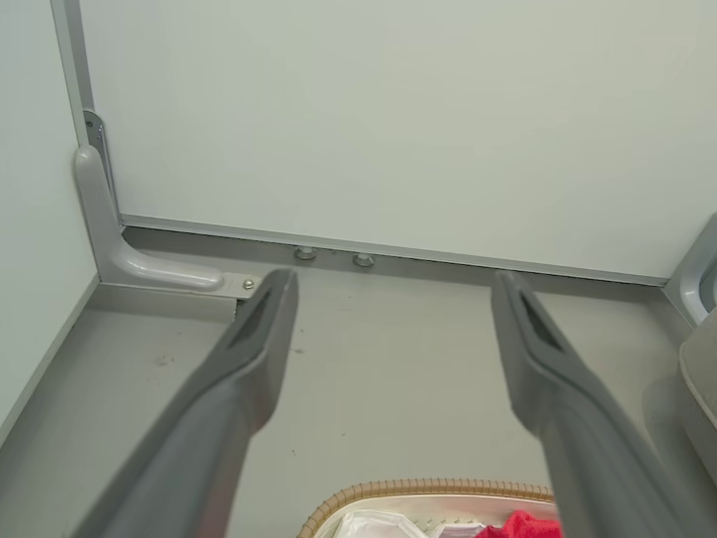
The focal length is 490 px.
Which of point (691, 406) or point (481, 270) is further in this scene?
point (481, 270)

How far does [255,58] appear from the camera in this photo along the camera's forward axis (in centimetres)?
58.5

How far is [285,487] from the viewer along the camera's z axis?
536 mm

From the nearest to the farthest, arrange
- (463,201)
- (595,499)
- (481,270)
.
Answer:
(595,499) < (463,201) < (481,270)

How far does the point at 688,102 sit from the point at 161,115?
714 mm

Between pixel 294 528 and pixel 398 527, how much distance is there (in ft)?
0.478

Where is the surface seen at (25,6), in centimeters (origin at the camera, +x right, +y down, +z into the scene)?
(-28.0, -22.1, 39.8)

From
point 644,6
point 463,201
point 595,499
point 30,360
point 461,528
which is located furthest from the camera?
point 463,201

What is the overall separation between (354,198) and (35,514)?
0.526m

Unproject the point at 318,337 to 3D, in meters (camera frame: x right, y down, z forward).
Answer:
(-0.055, 0.100, 0.708)

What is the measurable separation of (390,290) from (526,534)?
0.461 m

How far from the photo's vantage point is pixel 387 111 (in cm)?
63.2

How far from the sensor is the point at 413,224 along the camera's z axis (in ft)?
2.449

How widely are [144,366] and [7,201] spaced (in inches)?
11.09

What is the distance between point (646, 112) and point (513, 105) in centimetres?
19.1

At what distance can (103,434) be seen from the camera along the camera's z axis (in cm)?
55.2

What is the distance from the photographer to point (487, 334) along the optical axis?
0.760 m

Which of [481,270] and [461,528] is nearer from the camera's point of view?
[461,528]

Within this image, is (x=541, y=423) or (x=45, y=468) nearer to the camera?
(x=541, y=423)

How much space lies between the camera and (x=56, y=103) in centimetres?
47.1

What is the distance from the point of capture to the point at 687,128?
0.652 metres

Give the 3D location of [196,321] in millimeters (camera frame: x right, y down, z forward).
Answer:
(-230, 75, 698)

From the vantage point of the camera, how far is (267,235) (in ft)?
2.479
